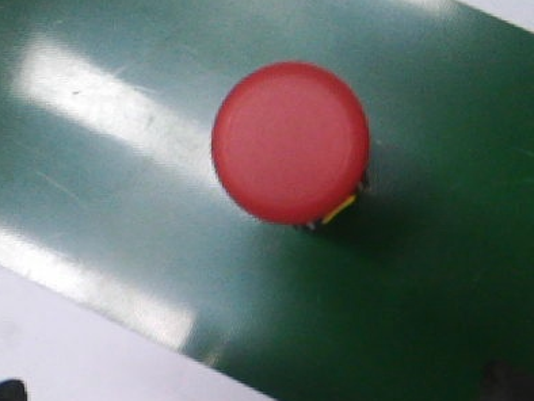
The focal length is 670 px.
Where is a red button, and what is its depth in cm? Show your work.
Pixel: (292, 144)
Endpoints: (280, 224), (300, 63)
Span in pixels = sqrt((300 - 280)^2 + (224 - 63)^2) = 162 px
True span ≈ 3.0 cm
Depth = focal length * true span / span in pixels = 670 * 3.0 / 162 = 12.4 cm
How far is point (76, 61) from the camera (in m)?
0.24
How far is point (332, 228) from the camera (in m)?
0.23
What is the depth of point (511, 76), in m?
0.22
